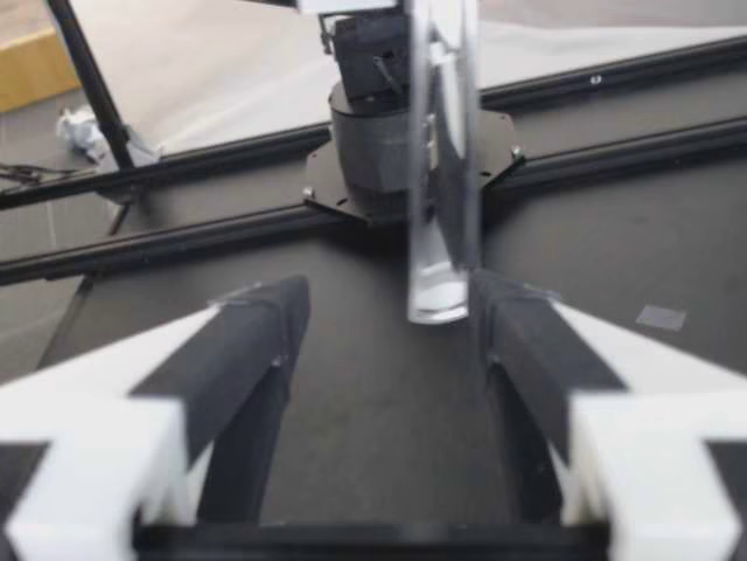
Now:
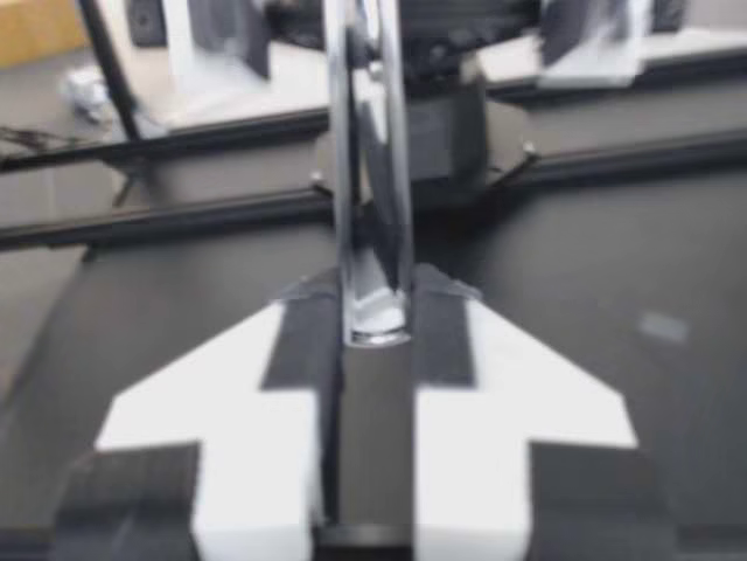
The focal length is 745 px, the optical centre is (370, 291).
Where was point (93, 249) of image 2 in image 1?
[90, 278]
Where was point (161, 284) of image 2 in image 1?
[159, 307]
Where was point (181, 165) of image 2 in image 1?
[175, 191]
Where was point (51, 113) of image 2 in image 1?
[49, 153]
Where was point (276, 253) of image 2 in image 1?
[271, 269]
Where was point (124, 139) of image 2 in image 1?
[116, 168]
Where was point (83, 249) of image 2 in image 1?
[80, 279]
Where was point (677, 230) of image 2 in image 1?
[670, 221]
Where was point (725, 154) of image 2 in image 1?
[713, 145]
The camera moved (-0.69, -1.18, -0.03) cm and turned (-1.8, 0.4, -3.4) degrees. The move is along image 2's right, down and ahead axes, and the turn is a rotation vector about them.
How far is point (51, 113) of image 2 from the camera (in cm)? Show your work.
Same point in image 1: (49, 153)
Lens distortion: small
With the camera's turn undone = (49, 153) rotated by (1.8, -0.4, 3.4) degrees = (50, 109)
Shift in y = 109 - 113 = -4 px, too small to triangulate
Estimated depth: about 335.7 cm
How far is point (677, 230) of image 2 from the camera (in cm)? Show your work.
Same point in image 1: (670, 221)
Lens distortion: small
With the camera's turn undone = (670, 221) rotated by (1.8, -0.4, 3.4) degrees = (669, 215)
Shift in y = 215 - 230 = -15 px
Pixels from centre = 215 - 291 = -76 px
Depth = (focal length * move down - pixels from centre * move ahead) / shift = (745 * (-1.18) - (-76) * (-0.03)) / (-15) = (-879.1 - 2.28) / (-15) = -881.38 / (-15) = 58.8 cm
